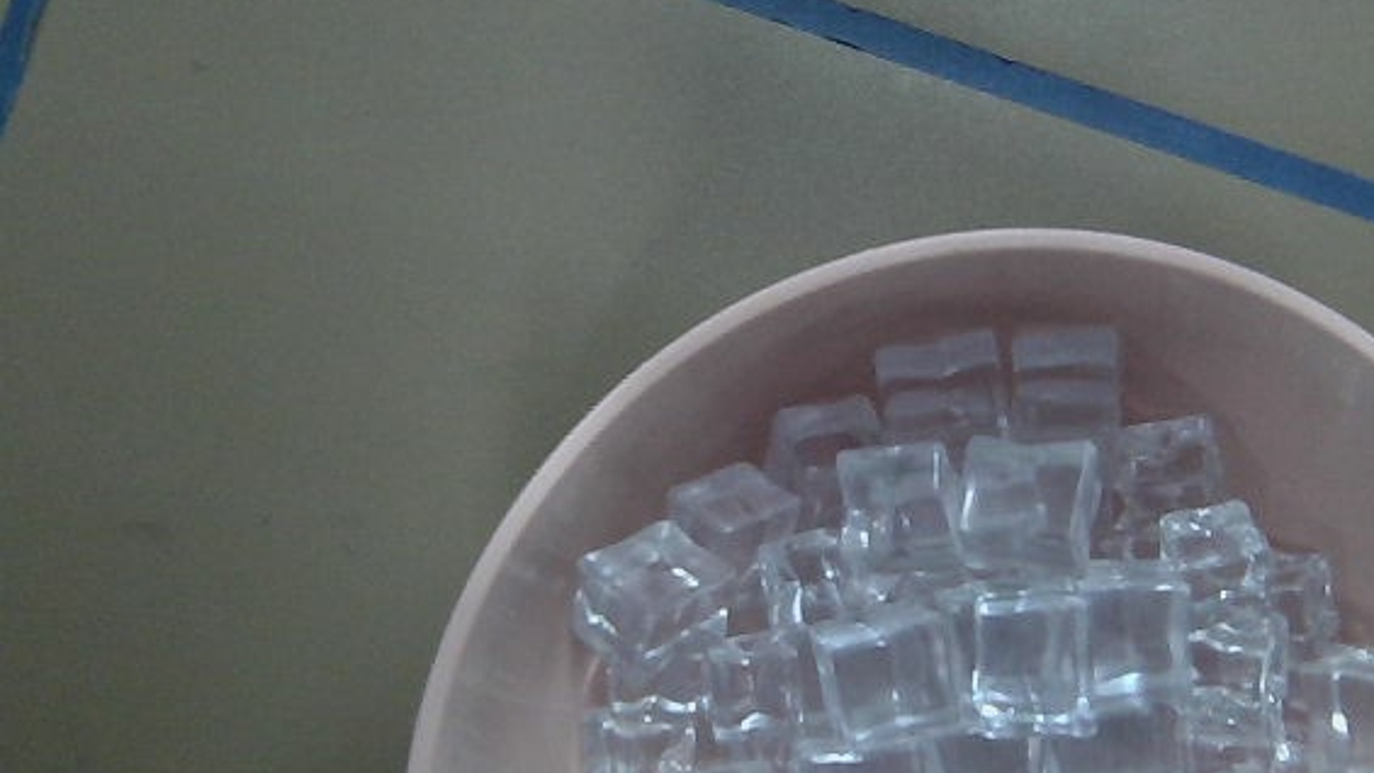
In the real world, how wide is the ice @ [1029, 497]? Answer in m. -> about 0.03 m
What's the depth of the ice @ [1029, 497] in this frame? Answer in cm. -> about 22 cm
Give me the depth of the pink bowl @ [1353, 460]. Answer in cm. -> about 21 cm
